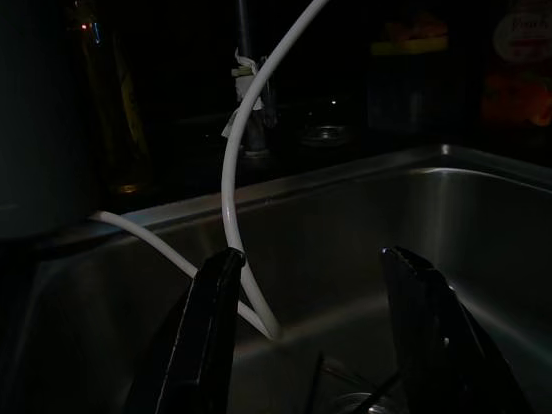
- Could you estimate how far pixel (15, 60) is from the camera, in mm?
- about 306 mm
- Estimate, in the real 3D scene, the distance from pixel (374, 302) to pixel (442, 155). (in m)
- about 0.212 m
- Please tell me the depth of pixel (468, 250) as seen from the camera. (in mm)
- about 510 mm
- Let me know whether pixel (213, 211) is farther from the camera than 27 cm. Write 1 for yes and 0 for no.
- 1
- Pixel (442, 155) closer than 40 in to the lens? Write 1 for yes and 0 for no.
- 1
